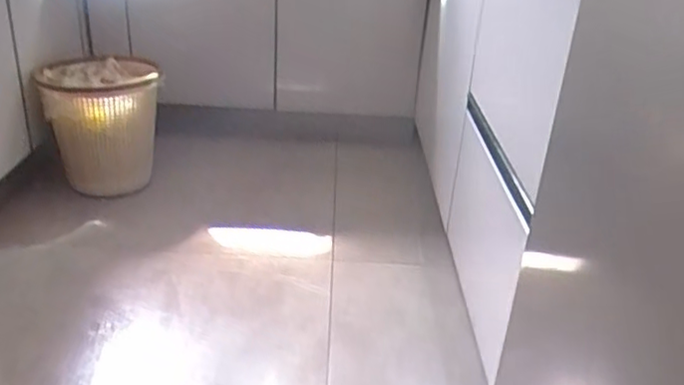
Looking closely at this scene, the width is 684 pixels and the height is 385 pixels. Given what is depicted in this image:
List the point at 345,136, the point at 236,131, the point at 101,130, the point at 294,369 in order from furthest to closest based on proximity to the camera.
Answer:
the point at 345,136, the point at 236,131, the point at 101,130, the point at 294,369

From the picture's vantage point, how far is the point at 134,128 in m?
1.572

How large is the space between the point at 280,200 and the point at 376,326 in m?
0.716

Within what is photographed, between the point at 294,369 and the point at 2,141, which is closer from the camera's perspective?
the point at 294,369

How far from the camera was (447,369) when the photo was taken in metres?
1.192

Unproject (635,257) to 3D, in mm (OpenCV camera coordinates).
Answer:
(547, 122, 1211)

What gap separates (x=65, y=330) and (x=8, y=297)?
0.600ft

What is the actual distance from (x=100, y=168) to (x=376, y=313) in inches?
29.26

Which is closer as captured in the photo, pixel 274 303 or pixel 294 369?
pixel 294 369

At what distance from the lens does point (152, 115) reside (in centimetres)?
161.4

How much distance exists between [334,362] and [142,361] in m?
0.343

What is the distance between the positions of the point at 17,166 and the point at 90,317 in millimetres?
602

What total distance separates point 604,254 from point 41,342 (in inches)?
42.39

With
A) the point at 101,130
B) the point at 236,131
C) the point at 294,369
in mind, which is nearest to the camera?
the point at 294,369

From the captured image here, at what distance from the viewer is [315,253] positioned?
1.477 meters

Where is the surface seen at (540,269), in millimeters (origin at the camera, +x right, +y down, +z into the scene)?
(482, 187, 1575)

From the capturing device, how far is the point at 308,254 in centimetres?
147.9

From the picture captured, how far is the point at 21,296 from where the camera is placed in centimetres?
129.6

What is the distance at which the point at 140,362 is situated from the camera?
112.8 cm

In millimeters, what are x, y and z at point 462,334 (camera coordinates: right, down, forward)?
(235, 278, 1272)

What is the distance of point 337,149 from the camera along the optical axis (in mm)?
2049

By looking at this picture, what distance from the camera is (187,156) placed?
172.1 centimetres

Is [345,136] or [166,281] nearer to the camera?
[166,281]
